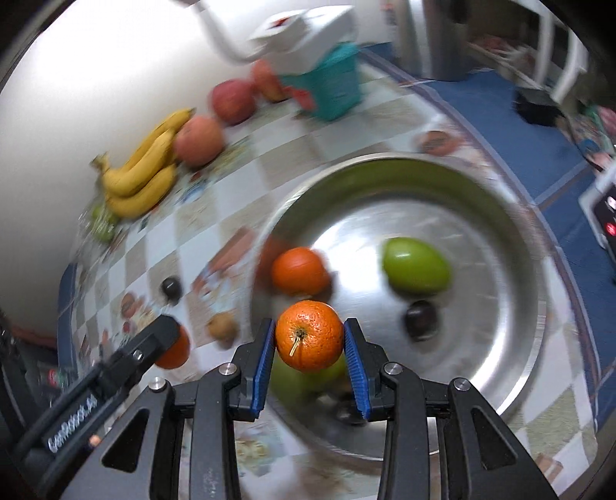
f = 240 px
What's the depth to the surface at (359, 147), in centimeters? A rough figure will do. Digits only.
22
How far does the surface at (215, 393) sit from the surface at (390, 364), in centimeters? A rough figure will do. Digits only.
6
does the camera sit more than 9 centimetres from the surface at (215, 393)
no
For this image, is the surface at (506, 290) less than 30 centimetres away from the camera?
yes
